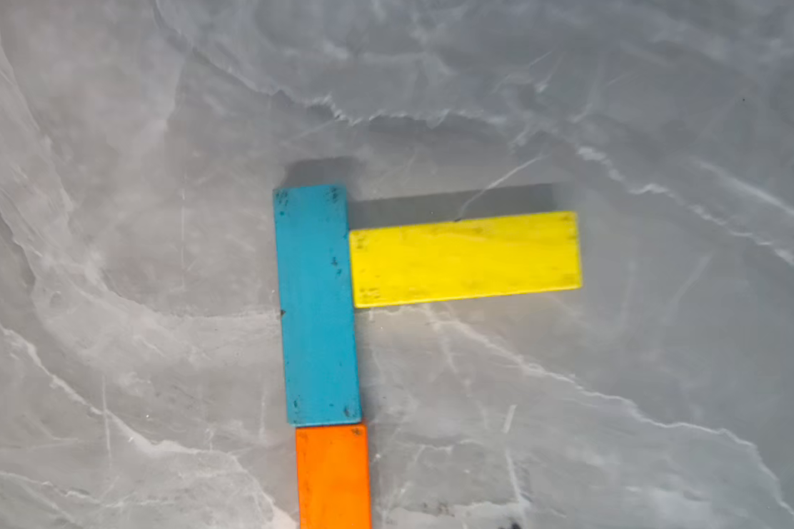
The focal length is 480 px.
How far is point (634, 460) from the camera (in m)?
0.203
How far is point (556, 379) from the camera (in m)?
0.205
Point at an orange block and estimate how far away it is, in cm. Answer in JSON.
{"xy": [334, 455], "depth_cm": 19.3}
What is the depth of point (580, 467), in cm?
20.3
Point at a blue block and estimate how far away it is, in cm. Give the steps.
Position in the image: (315, 307)
Edge pixels: (280, 308), (352, 303)
Span in the image = √((352 − 280)² + (308 − 303)²) = 72 px
Physical span ≈ 2.9 cm
Depth = focal length × physical span / span in the image = 480 × 2.9 / 72 = 19.3 cm
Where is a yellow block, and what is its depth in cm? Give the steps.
Position in the image: (491, 256)
Edge pixels: (352, 269), (578, 249)
Span in the image = √((578 − 352)² + (269 − 249)²) = 227 px
Physical span ≈ 9.0 cm
Depth = focal length × physical span / span in the image = 480 × 9.0 / 227 = 19.0 cm
